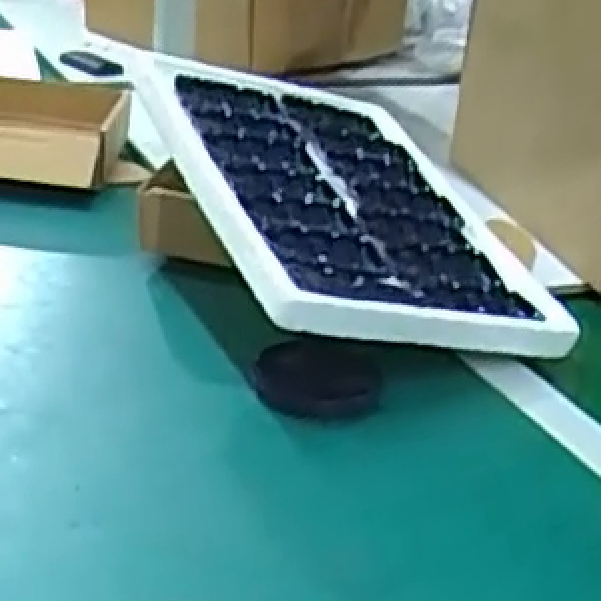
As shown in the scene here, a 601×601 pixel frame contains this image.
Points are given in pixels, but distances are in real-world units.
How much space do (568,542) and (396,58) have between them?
1.055 m

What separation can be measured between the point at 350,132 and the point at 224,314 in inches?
8.78

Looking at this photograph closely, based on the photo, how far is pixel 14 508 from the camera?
1.926 feet

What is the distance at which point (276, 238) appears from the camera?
2.438 ft

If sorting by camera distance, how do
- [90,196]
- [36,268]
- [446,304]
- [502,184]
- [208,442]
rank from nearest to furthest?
1. [208,442]
2. [446,304]
3. [36,268]
4. [90,196]
5. [502,184]

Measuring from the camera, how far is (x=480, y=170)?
112.9 centimetres

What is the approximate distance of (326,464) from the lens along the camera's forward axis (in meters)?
0.648

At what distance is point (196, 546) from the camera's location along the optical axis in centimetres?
56.7

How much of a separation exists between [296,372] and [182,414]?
0.091m

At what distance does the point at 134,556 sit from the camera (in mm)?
559

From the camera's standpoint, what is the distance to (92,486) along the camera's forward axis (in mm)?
606

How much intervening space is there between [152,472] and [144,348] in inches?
5.86

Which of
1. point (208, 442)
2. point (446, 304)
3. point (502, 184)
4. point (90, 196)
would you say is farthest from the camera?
point (502, 184)

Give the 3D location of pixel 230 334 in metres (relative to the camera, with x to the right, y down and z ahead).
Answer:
(-0.049, 0.024, 0.785)

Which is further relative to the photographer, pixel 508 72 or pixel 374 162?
pixel 508 72

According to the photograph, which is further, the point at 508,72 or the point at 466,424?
the point at 508,72

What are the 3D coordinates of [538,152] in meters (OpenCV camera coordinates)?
(0.225, -0.140, 1.081)

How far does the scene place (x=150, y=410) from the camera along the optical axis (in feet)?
2.243

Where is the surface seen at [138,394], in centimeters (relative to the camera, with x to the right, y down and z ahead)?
(-10.0, 5.8, 69.6)

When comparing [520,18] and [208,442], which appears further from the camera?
[520,18]

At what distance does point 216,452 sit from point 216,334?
0.152 metres

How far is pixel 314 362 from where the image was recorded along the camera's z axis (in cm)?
74.9

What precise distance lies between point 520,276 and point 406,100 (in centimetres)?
66.9
